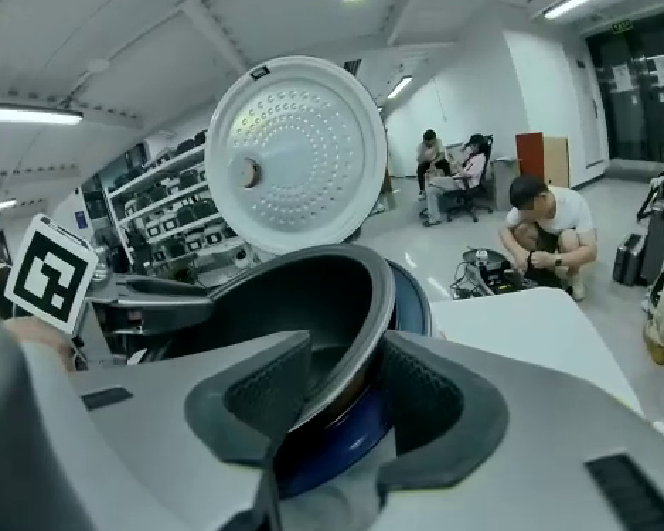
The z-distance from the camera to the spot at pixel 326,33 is 5.7 ft.
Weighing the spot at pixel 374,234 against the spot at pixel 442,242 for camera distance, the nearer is the spot at pixel 442,242.
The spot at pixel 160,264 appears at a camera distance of 9.1 ft.
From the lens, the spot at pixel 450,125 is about 9.6 ft away.
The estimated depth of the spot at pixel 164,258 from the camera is 9.1 ft.
